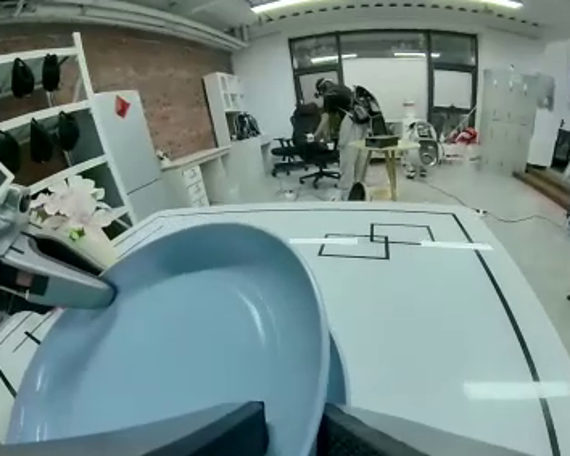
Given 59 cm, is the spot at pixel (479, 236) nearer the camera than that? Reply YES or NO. YES
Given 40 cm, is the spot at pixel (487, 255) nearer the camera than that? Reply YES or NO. YES
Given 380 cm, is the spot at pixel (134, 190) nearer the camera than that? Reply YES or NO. YES
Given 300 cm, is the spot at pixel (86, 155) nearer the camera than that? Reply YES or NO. YES
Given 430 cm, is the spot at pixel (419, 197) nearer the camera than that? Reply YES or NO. YES
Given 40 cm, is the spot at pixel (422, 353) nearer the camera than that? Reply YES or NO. YES
